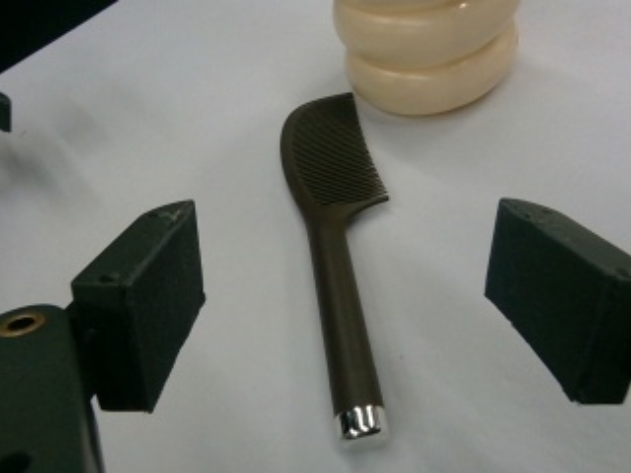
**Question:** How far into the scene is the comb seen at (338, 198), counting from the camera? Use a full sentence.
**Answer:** From where the picture was taken, the comb seen at (338, 198) is about 228mm away.

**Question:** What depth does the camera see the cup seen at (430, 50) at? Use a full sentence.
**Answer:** Relative to the camera, the cup seen at (430, 50) sits at a depth of 219mm.

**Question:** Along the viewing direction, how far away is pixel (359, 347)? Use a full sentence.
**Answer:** Pixel (359, 347) has a depth from the camera of 167mm.

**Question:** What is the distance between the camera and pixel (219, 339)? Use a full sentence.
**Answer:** The depth of pixel (219, 339) is 205mm.

